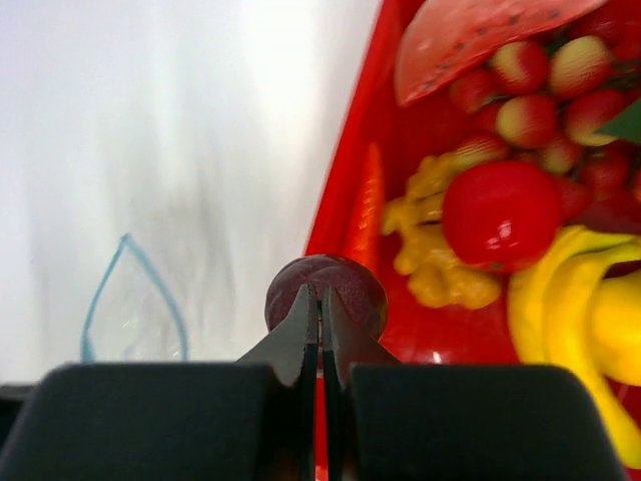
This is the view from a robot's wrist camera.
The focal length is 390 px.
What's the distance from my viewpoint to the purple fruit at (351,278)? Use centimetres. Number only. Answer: 17.2
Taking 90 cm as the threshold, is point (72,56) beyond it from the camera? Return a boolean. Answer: False
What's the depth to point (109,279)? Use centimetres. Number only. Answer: 44.0
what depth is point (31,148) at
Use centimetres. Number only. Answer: 46.5
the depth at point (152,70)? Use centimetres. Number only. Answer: 42.1
